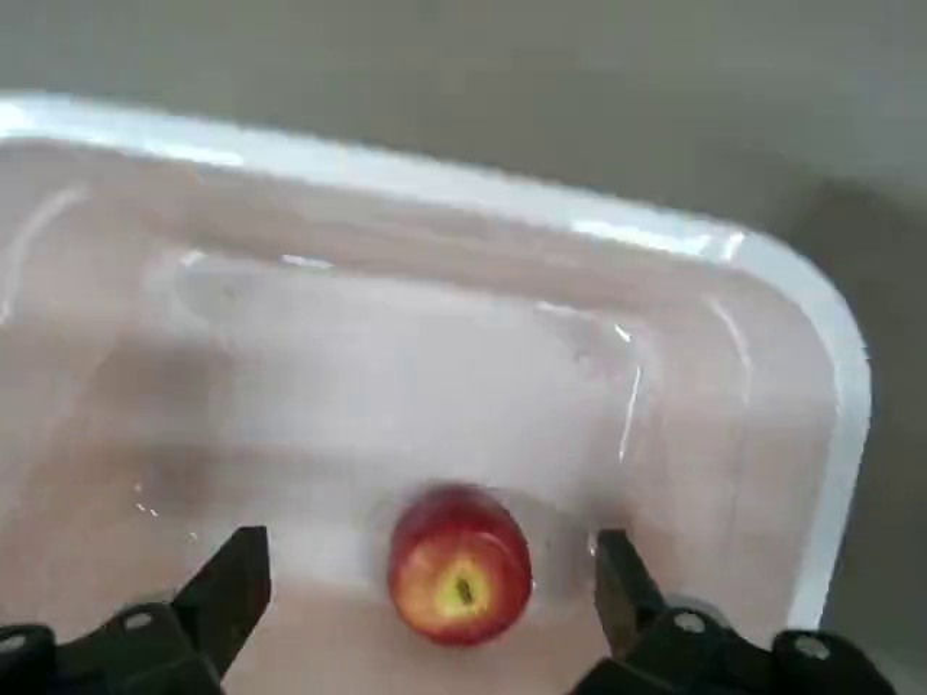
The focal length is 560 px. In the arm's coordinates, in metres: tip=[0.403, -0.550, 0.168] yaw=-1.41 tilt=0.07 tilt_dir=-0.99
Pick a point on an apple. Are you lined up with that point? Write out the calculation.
Apple: pixel (461, 582)
Spot straight below the gripper: (437, 416)
Offset right in the picture ≈ 0.011 m
Offset up in the picture ≈ -0.066 m
Picture right, in the arm's axes = (cos(yaw), sin(yaw)) = (cos(-1.41), sin(-1.41)) = (0.160, -0.987)
Picture up, in the arm's axes = (-sin(yaw), cos(yaw)) = (0.987, 0.160)
Move = offset right * picture right + offset up * picture up = 0.011 * (0.160, -0.987) + (-0.066) * (0.987, 0.160) = (-0.063, -0.021) m
Target = tip + move = (0.403, -0.550) + (-0.063, -0.021) = (0.340, -0.571) m
Distance to move = sqrt((-0.063)^2 + (-0.021)^2) = 0.066 m
Lined up (within 0.02 m)? 0.066 >= 0.02, so no
